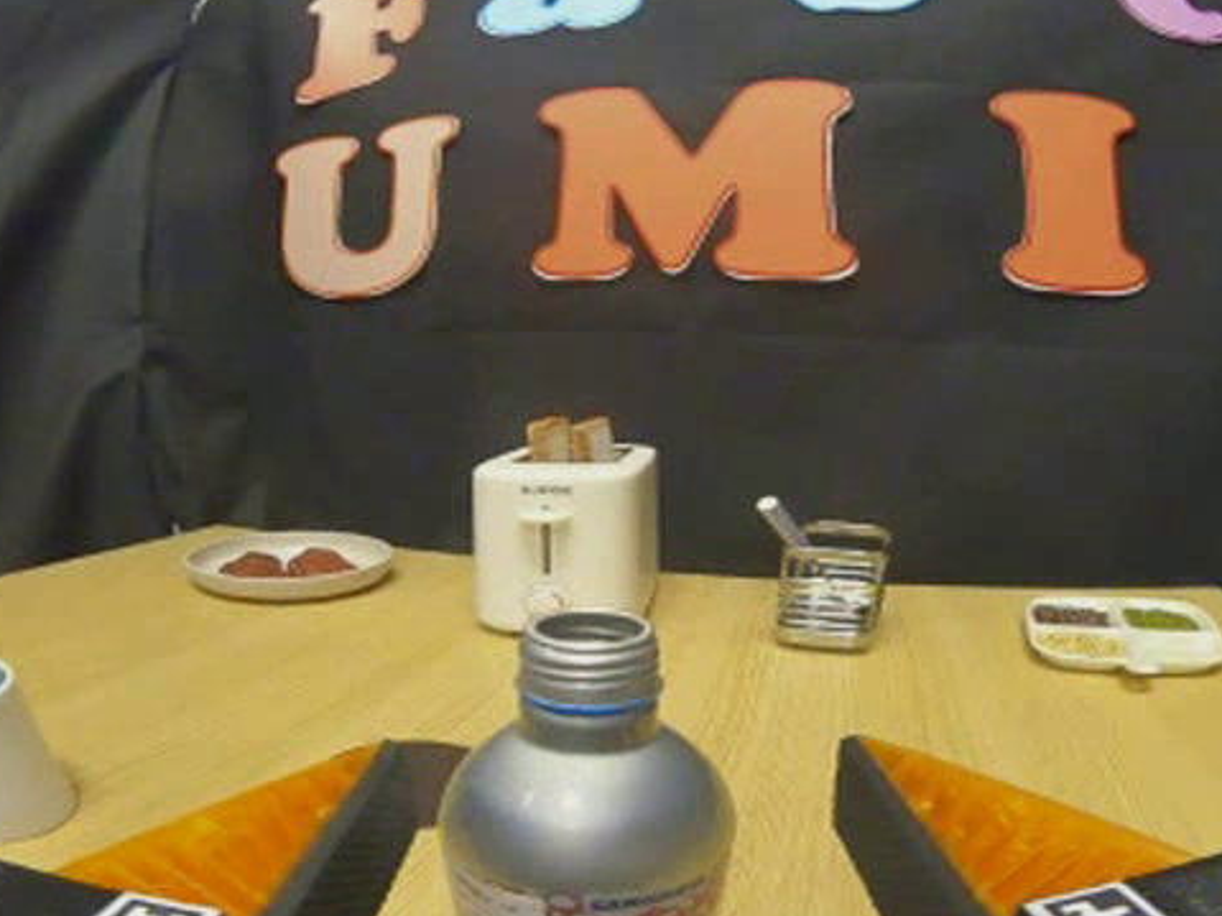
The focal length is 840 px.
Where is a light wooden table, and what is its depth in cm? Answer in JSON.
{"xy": [169, 715], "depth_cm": 44.5}
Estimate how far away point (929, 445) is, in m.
0.887
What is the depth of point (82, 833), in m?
0.286
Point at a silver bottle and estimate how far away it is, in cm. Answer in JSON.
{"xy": [585, 881], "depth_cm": 16.1}
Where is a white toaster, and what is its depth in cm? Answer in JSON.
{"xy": [562, 534], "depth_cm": 66.1}
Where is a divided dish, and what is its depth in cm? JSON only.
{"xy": [1126, 636], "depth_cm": 55.0}
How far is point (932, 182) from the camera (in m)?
0.837
